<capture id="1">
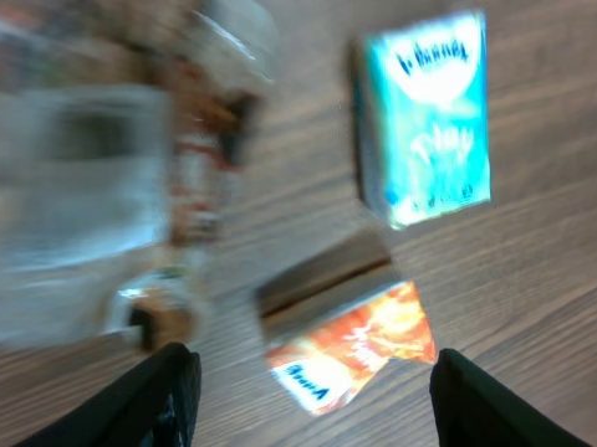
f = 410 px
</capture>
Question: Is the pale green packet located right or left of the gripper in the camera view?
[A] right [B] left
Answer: A

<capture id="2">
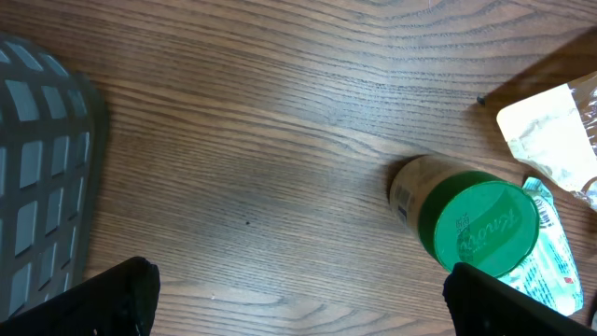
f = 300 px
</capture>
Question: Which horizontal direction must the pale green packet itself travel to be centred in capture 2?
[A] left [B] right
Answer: A

